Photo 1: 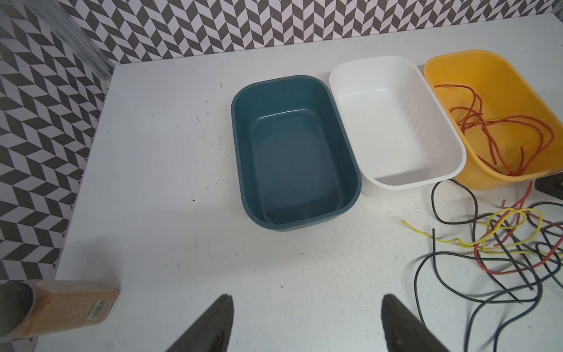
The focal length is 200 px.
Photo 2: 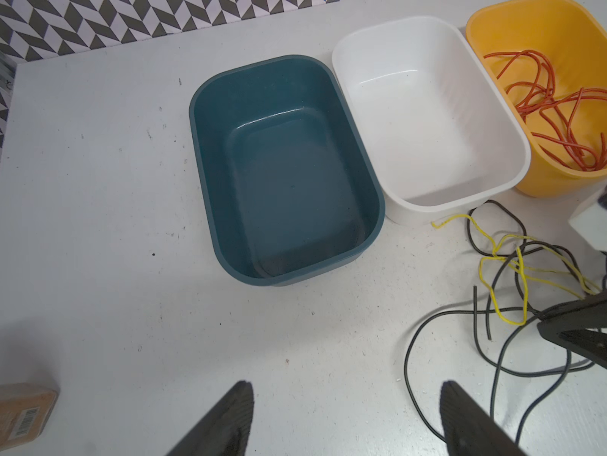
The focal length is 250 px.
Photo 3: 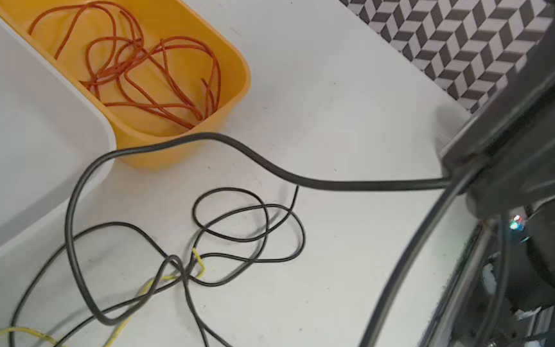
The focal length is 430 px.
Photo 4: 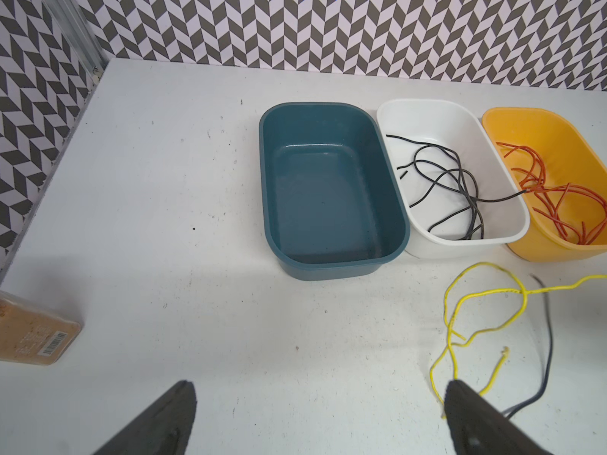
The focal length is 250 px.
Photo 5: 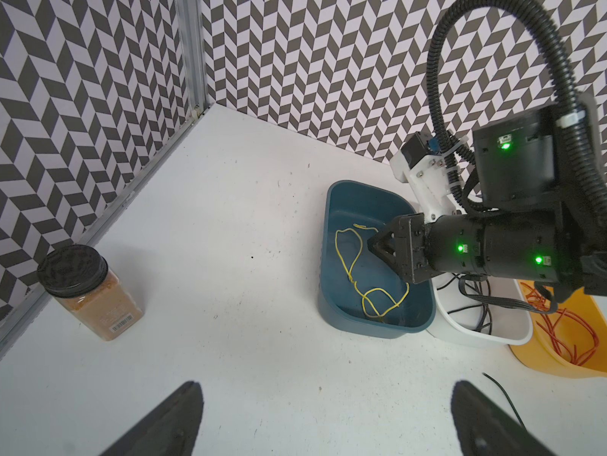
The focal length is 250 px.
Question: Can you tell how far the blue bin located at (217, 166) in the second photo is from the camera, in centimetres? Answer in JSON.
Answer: {"answer_cm": 32.3}

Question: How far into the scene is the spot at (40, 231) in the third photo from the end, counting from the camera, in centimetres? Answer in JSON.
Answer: {"answer_cm": 30.3}

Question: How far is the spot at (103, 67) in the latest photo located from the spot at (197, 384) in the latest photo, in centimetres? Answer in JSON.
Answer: {"answer_cm": 46.6}

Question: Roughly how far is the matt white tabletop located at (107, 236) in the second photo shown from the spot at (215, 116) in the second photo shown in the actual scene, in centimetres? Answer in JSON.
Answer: {"answer_cm": 19.0}

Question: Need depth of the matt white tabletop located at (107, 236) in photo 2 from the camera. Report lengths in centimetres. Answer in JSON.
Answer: {"answer_cm": 34.4}

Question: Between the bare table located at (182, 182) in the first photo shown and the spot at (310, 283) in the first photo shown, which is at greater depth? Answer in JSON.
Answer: {"answer": "bare table located at (182, 182) in the first photo shown"}

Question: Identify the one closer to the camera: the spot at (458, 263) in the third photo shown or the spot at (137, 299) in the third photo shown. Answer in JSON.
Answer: {"answer": "spot at (137, 299) in the third photo shown"}

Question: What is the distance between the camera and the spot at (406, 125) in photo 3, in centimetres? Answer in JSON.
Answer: {"answer_cm": 63.6}

